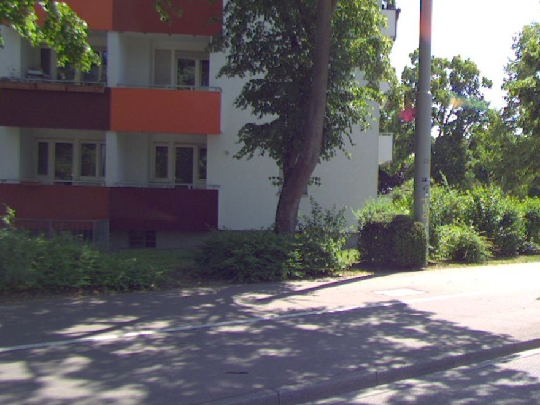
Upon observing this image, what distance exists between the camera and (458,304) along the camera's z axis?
8.24 metres

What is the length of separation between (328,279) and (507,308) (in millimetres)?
3279

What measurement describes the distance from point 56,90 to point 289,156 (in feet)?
28.6

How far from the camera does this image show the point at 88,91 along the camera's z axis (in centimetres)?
1781

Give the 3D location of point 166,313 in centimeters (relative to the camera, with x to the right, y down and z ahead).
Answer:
(-120, 129, 759)

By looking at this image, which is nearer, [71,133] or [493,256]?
[493,256]

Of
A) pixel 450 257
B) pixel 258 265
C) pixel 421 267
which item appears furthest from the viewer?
pixel 450 257

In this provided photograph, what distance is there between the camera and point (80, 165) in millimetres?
19163

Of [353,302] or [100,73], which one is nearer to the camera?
[353,302]

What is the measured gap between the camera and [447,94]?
47.0m

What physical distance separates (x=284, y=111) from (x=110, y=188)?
7.10 m

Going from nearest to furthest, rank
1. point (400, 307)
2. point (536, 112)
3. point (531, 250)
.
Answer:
1. point (400, 307)
2. point (531, 250)
3. point (536, 112)

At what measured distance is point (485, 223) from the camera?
49.3ft

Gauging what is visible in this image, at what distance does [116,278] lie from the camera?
30.5 feet

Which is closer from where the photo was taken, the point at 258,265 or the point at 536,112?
the point at 258,265

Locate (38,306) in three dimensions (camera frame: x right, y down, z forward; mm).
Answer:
(-2730, 1217, 7916)

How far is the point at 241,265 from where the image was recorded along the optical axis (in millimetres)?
10456

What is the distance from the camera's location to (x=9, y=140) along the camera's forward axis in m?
18.4

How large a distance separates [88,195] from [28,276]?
930cm

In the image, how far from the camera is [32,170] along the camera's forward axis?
19179mm

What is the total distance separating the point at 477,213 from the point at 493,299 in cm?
688

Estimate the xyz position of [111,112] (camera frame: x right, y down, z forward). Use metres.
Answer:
(-4.24, -2.37, 17.76)

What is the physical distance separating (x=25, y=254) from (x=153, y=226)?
8.70m
